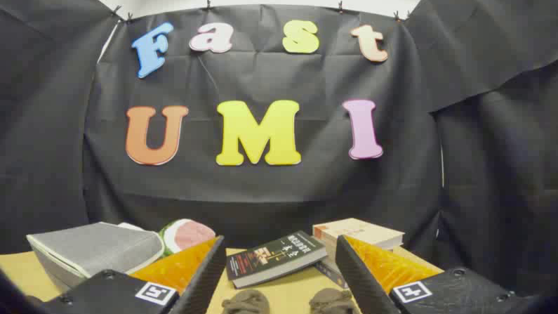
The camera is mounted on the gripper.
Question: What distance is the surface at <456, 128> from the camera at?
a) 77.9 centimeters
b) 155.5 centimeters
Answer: a)

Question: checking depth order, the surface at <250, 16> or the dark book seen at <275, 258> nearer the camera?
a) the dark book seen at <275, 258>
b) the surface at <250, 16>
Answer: a)

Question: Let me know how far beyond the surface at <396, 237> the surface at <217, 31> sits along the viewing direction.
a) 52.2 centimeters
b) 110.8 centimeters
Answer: a)

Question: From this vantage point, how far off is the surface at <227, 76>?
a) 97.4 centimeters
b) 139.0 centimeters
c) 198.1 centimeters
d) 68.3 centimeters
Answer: a)

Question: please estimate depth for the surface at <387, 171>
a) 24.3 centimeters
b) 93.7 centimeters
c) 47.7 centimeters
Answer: b)

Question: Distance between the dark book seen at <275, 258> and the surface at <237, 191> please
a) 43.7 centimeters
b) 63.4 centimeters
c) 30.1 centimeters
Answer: a)

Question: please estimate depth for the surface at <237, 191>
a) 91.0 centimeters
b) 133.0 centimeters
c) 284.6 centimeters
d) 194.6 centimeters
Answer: a)

